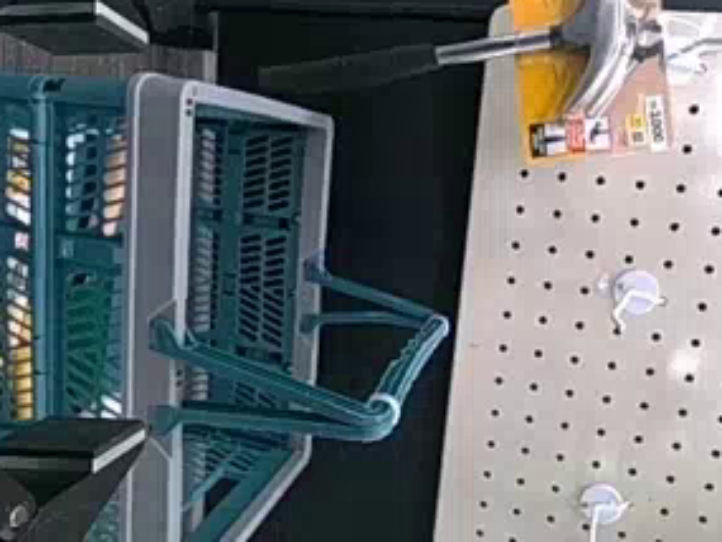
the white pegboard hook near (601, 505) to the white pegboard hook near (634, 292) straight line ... 18.2 centimeters
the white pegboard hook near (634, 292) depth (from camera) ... 42.0 centimeters
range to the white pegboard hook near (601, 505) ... 44.9 centimeters
